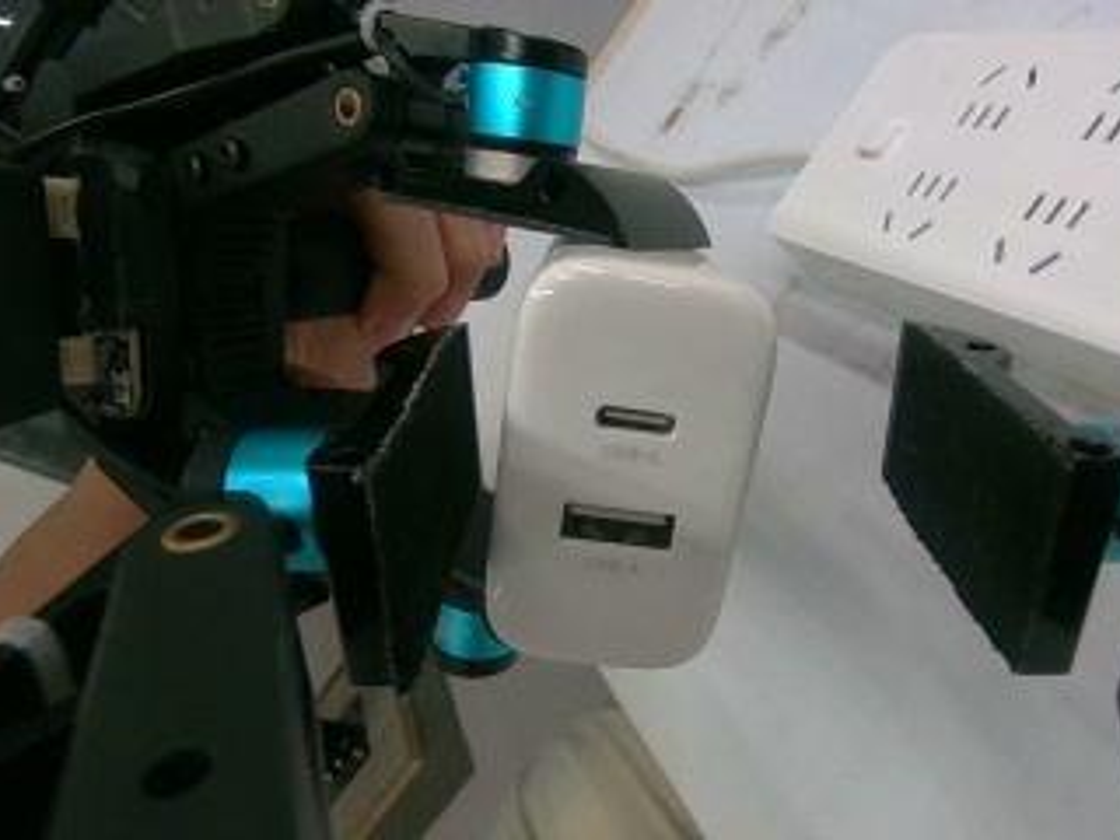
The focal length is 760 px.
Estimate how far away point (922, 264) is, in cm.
21.7
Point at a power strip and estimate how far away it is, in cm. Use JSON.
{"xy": [1107, 194], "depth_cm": 18.5}
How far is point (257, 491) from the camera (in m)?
0.079
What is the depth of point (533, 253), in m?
0.491
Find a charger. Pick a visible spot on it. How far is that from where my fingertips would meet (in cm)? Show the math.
Where the fingertips would meet: pixel (682, 463), depth: about 11.2 cm
Charger: pixel (635, 456), depth: about 8.2 cm
Forward = object depth - fingertip depth = 8.2 - 11.2 = -3.0 cm
Right of the fingertips: about -0.7 cm
Down from the fingertips: about -0.3 cm
Straight-line distance = sqrt(forward^2 + right^2 + down^2) = sqrt((-3.0)^2 + (-0.7)^2 + (-0.3)^2) = 3.1 cm
